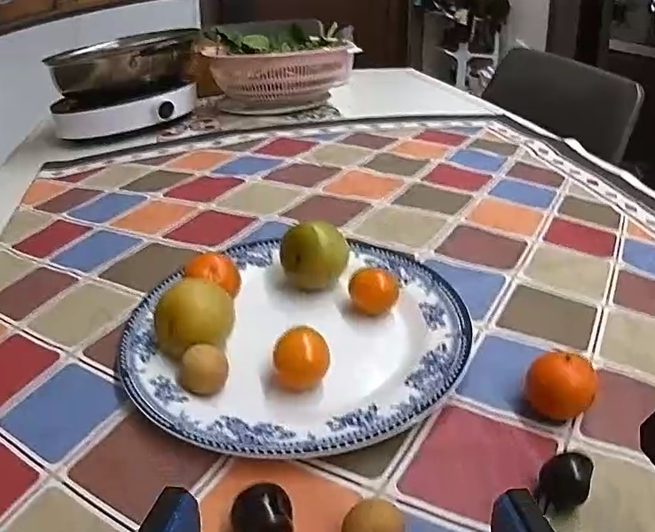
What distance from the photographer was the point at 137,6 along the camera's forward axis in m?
1.719

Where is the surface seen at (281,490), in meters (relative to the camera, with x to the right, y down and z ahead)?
(-0.020, 0.095, 0.218)

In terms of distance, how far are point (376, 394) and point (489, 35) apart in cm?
217.5

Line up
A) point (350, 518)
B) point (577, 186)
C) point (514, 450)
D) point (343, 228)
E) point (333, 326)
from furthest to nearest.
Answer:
1. point (577, 186)
2. point (343, 228)
3. point (333, 326)
4. point (514, 450)
5. point (350, 518)

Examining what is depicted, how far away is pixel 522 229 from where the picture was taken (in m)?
0.480

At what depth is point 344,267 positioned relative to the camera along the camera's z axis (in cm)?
37.7

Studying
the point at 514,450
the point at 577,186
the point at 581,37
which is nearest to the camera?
the point at 514,450

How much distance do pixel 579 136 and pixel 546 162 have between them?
7.43 inches

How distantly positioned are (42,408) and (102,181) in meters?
0.401

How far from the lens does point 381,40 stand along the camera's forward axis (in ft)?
8.013

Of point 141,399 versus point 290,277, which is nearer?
point 141,399

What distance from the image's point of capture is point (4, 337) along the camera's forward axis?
0.354 metres

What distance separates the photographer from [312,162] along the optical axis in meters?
0.634

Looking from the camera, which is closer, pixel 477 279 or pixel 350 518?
pixel 350 518

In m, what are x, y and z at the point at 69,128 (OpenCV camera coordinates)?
(-0.398, -0.227, 0.768)

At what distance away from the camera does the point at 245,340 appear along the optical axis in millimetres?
336

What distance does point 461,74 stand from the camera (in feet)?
7.071

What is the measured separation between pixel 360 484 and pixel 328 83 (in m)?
0.723

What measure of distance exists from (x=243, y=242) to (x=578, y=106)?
0.640m

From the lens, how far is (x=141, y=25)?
1.752 metres

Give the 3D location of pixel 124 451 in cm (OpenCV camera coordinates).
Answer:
(-10.8, 9.4, 26.1)

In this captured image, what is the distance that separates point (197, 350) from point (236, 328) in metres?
0.057
